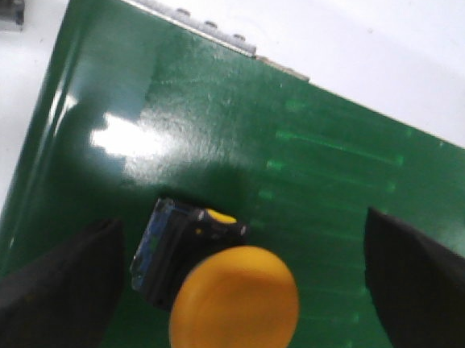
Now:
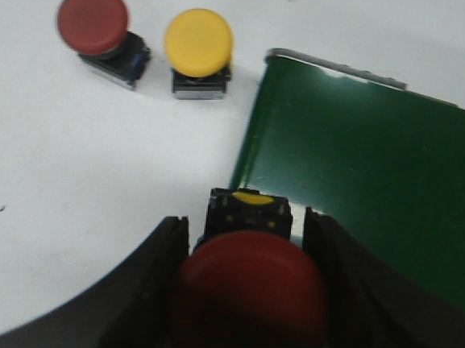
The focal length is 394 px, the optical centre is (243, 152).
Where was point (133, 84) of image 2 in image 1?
out of view
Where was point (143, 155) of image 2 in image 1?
out of view
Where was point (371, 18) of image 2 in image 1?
out of view
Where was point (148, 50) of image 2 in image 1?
out of view
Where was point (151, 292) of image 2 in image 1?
on the gripper
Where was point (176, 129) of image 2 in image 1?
out of view
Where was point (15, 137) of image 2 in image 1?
out of view
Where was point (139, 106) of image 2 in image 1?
out of view
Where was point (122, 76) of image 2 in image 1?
out of view
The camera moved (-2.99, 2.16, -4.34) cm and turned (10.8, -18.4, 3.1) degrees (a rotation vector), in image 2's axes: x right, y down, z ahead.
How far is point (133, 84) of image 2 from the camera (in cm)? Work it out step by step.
Match in image 1: out of view, so can't triangulate
Estimated depth ≈ 27.8 cm
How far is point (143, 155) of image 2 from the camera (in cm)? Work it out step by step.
Match in image 1: out of view, so can't triangulate
Estimated depth ≈ 28.1 cm
